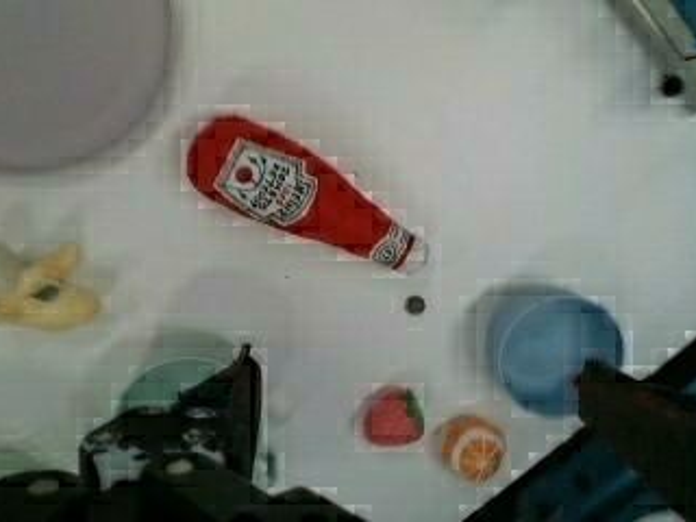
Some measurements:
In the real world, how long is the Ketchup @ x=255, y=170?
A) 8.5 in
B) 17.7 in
A
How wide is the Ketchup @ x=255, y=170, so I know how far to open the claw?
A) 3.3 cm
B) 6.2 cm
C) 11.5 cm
B
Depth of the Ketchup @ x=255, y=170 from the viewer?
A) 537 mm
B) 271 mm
A
